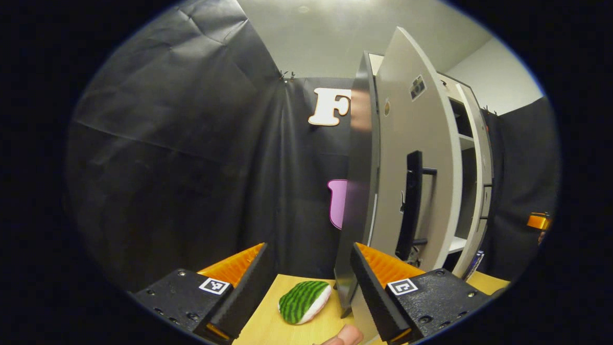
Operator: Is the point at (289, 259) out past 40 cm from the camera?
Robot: Yes.
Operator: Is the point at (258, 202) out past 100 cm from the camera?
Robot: No.
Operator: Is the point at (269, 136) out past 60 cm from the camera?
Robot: Yes.
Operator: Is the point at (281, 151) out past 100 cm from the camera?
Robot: No.
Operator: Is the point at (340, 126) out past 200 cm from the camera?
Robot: No.
